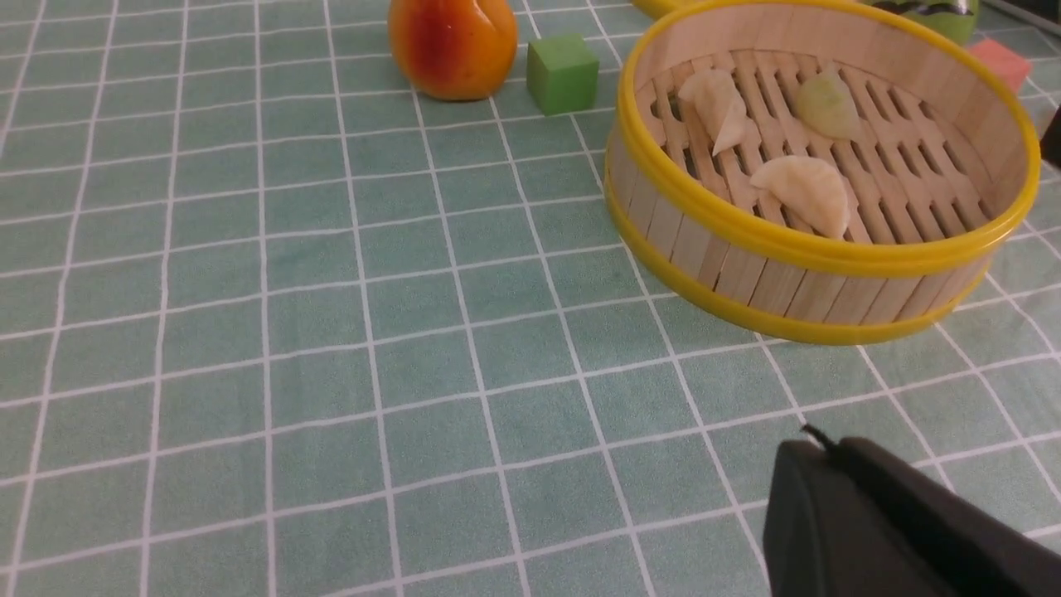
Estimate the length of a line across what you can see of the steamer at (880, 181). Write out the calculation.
Physical size ≈ 20.5 cm
Endpoints: (610, 132), (1031, 209)
Apparent size = √((1031 − 610)² + (209 − 132)²) = 428 px
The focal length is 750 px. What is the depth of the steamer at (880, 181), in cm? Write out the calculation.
Depth = focal length × physical size ÷ apparent size = 750 × 20.5 ÷ 428 = 35.9 cm
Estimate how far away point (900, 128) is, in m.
0.445
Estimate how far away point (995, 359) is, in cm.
37.3
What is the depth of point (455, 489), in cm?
31.6
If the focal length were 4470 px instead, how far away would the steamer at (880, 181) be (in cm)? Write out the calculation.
Depth = focal length × physical size ÷ apparent size = 4470 × 20.5 ÷ 428 = 214.1 cm
